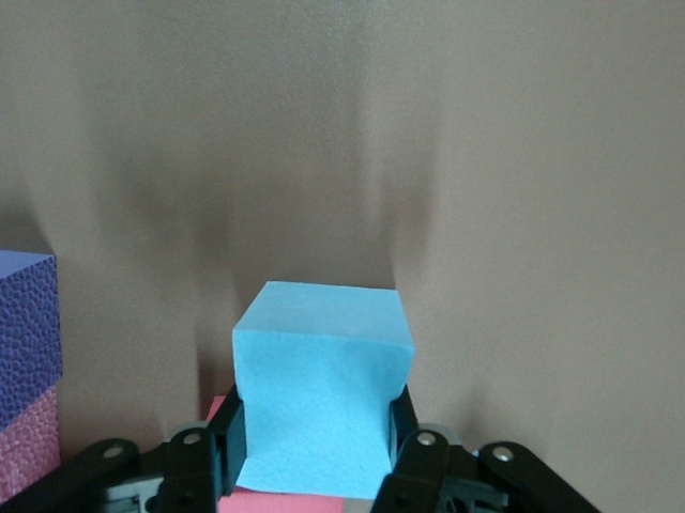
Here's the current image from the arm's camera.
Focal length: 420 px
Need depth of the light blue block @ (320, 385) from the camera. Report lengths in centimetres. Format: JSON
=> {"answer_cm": 13.6}
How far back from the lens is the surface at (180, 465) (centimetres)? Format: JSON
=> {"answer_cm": 10.1}
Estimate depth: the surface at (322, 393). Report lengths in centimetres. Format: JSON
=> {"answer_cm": 13.7}
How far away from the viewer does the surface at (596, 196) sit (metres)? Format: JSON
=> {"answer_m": 0.187}
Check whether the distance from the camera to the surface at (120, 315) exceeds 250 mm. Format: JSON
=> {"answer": false}
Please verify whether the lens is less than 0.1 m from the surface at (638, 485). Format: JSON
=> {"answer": false}
